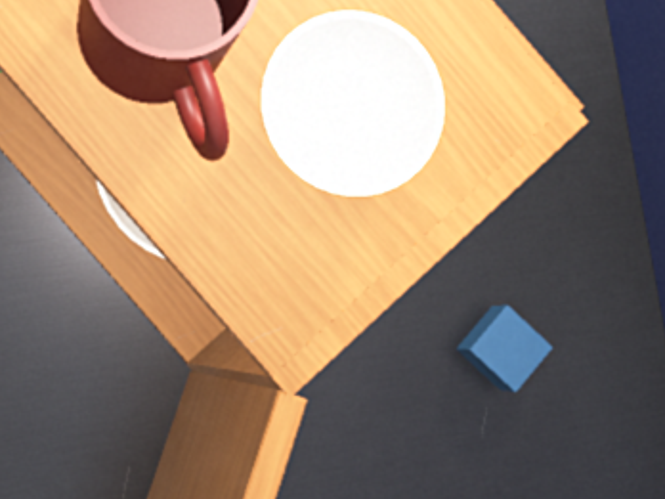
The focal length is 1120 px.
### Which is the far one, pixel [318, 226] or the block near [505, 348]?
The block near [505, 348].

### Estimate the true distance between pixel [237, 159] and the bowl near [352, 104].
6.0 cm.

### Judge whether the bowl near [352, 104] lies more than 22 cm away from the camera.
Yes.

